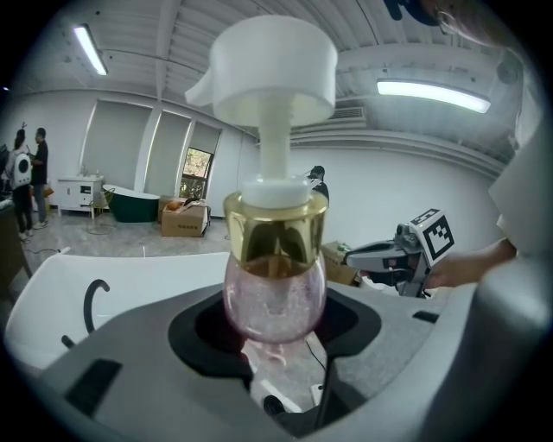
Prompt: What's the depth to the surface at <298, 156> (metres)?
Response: 3.41 m

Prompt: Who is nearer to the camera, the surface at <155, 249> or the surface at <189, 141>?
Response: The surface at <155, 249>

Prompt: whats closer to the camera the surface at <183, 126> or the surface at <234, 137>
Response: The surface at <183, 126>

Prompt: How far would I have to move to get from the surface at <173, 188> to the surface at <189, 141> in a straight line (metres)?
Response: 1.36 m

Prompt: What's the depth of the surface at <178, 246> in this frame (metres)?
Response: 1.90 m

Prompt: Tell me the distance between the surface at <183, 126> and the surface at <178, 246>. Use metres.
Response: 3.08 m

